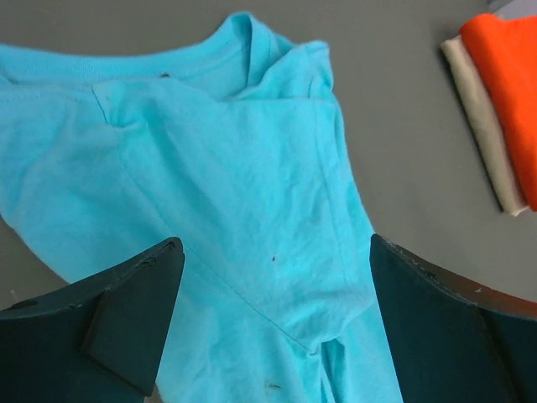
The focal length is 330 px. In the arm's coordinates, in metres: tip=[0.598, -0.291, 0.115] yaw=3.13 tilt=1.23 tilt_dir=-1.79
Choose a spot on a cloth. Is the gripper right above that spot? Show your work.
Cloth: pixel (221, 154)
Spot straight below the gripper: (221, 260)
Error right in the image ≈ -0.006 m
Error up in the image ≈ 0.069 m
Image right, in the arm's axes = (cos(yaw), sin(yaw)) = (cos(3.13), sin(3.13)) = (-1.000, 0.012)
Image up, in the arm's axes = (-sin(yaw), cos(yaw)) = (-0.012, -1.000)
Move = error right × image right + error up × image up = -0.006 × (-1.000, 0.012) + 0.069 × (-0.012, -1.000) = (0.005, -0.069) m
Goal = tip + move = (0.598, -0.291) + (0.005, -0.069) = (0.603, -0.360) m
Length of the move = √(0.005² + (-0.069)²) = 0.069 m
Lined up (within 0.02 m)? 0.069 ≥ 0.02, so no
